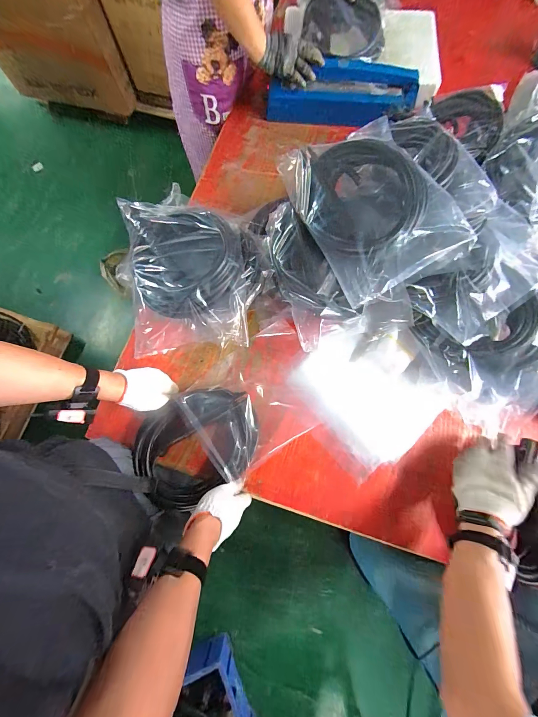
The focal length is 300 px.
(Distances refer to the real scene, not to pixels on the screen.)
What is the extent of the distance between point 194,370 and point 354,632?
142.1 centimetres

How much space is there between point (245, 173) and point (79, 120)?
65.26 inches

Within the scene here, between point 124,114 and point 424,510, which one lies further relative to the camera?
point 124,114

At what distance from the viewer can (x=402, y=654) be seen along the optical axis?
3.944 feet

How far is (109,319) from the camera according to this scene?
1.573m

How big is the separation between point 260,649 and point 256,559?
1.077 feet

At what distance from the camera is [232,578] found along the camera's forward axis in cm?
127.2

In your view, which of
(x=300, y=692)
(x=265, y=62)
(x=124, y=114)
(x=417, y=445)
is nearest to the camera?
(x=417, y=445)

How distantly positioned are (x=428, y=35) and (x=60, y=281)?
1.832m

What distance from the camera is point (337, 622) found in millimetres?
1196

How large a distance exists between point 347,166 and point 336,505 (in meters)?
0.684

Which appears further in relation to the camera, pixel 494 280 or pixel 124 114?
pixel 124 114

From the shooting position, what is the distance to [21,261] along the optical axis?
5.194ft

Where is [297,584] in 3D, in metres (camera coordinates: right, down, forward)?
(0.119, 0.960, 1.258)

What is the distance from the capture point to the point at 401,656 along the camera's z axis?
3.945 ft

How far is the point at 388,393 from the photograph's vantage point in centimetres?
65.0

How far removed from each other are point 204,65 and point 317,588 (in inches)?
70.64

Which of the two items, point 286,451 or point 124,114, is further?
point 124,114

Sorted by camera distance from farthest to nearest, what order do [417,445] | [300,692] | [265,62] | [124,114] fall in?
1. [124,114]
2. [300,692]
3. [265,62]
4. [417,445]

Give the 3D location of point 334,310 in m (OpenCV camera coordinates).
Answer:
(0.127, -0.094, 0.579)

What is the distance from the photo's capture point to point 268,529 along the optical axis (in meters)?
1.364

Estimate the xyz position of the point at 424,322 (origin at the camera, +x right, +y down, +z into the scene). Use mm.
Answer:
(313, -73, 597)

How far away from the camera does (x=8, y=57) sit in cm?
133.0
